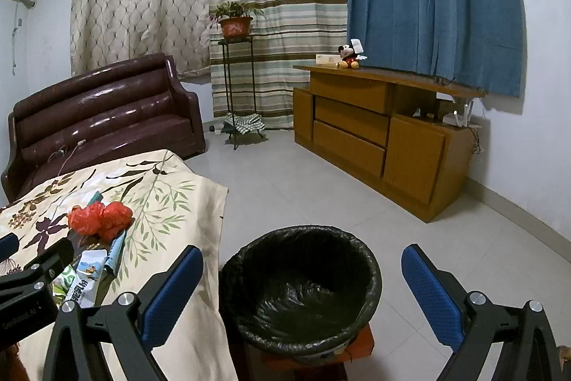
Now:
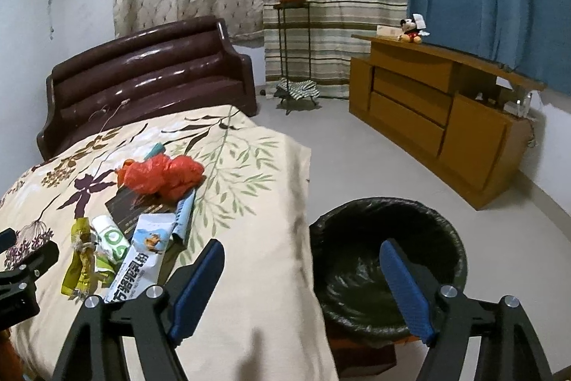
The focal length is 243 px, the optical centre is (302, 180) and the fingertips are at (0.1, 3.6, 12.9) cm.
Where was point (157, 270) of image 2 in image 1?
[94, 292]
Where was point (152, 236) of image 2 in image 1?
[90, 267]
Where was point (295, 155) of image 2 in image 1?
[210, 195]
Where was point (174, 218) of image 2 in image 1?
[106, 254]
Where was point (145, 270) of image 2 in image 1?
[86, 292]
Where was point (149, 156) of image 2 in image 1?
[89, 203]
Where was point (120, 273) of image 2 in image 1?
[68, 294]
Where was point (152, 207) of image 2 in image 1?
[92, 245]
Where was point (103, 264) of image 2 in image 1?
[58, 290]
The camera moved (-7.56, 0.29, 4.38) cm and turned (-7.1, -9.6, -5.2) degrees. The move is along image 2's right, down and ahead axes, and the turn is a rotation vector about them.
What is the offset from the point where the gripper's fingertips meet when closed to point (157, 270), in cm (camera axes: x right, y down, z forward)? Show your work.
In image 1: (94, 292)
Lens distortion: too large to triangulate
Depth ≈ 15.8 cm
Right of the camera ≈ -11.6 cm
Down from the camera ≈ 7.2 cm
Offset = (right, down, depth) - fingertips = (-11.6, 7.2, 15.8) - (0.1, 3.6, 12.9) = (-11.7, 3.6, 2.9) cm
If I closed now, would that point be between the fingertips? no
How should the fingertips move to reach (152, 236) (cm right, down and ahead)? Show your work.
In image 1: (90, 267)
Lens distortion: too large to triangulate
Depth ≈ 17.3 cm
Right of the camera ≈ -12.8 cm
Down from the camera ≈ 4.8 cm
Offset = (right, down, depth) - fingertips = (-12.8, 4.8, 17.3) - (0.1, 3.6, 12.9) = (-12.9, 1.2, 4.4) cm
If I closed now, would that point be between the fingertips? no
